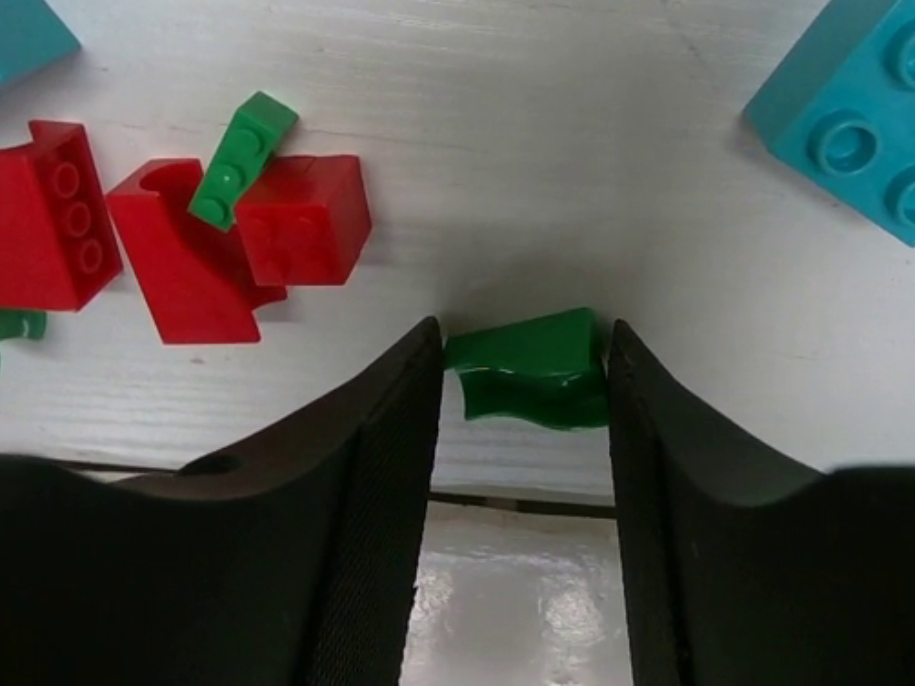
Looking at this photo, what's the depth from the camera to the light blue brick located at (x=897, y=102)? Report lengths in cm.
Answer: ~10.4 cm
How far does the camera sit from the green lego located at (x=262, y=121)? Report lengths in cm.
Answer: ~12.1 cm
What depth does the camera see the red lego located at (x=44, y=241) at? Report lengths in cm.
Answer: ~12.5 cm
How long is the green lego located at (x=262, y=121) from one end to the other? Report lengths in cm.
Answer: ~2.5 cm
